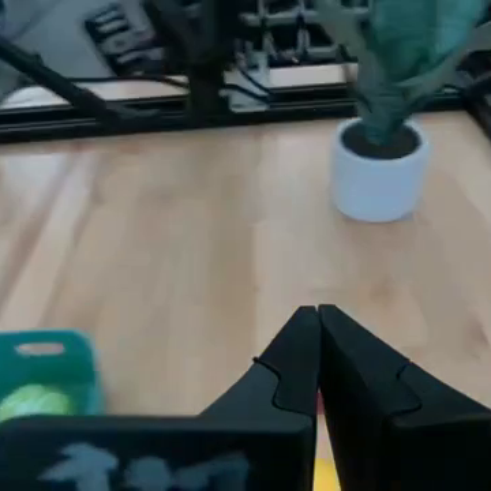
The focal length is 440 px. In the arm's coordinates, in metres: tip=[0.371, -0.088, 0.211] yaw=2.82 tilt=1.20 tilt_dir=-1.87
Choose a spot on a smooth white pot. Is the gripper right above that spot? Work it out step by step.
Smooth white pot: at (374, 184)
Where the gripper would land: below the picture
Gap right in the picture: about 0.081 m
Gap up in the picture: about 0.299 m
Picture right, in the arm's axes = (cos(yaw), sin(yaw)) = (cos(2.82), sin(2.82)) = (-0.949, 0.316)
Picture up, in the arm's axes = (-sin(yaw), cos(yaw)) = (-0.316, -0.949)
Move = gap right * picture right + gap up * picture up = 0.081 * (-0.949, 0.316) + 0.299 * (-0.316, -0.949) = (-0.171, -0.258) m
New position = tip + move = (0.371, -0.088) + (-0.171, -0.258) = (0.200, -0.346) m
Distance to move = sqrt((-0.171)^2 + (-0.258)^2) = 0.310 m
Lined up (within 0.02 m)? 0.310 >= 0.02, so no
